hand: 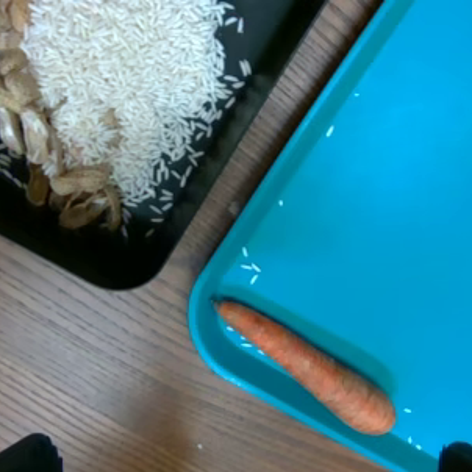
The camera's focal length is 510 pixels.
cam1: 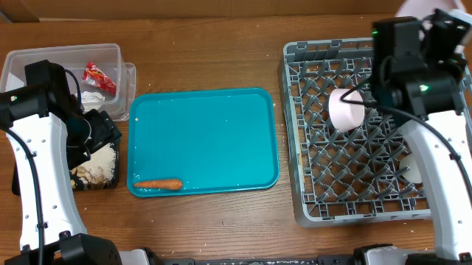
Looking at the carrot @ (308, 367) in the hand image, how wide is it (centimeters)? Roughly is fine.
2 centimetres
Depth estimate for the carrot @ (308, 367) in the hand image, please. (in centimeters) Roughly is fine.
28 centimetres
